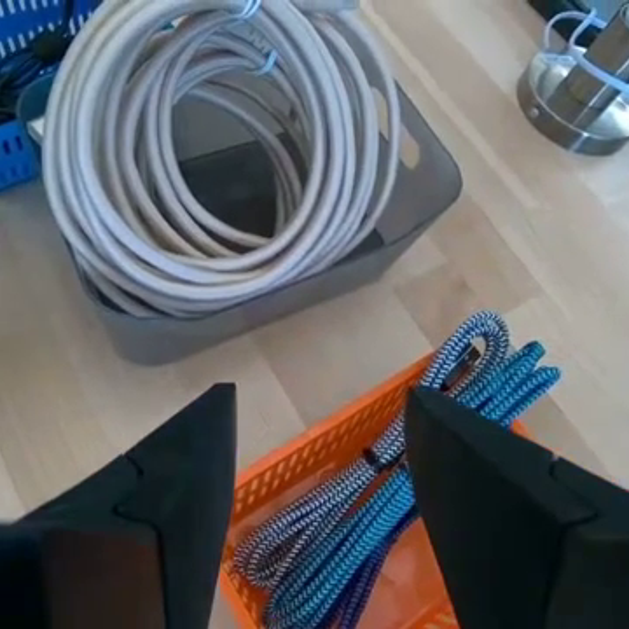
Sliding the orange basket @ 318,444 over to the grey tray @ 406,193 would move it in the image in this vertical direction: up.
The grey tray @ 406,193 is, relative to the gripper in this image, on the right.
